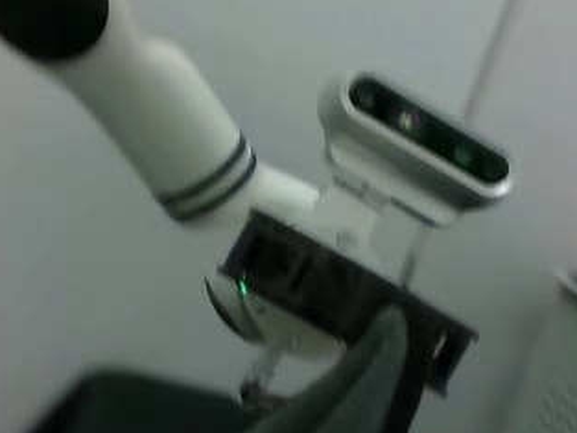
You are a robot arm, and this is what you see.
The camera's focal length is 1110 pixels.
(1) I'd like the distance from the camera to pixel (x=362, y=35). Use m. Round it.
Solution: 0.78 m.
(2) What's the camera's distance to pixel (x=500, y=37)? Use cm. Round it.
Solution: It's roughly 79 cm from the lens.
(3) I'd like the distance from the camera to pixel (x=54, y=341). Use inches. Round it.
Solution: Pixel (x=54, y=341) sits about 33 in away.
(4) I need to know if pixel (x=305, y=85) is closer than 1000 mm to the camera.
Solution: yes
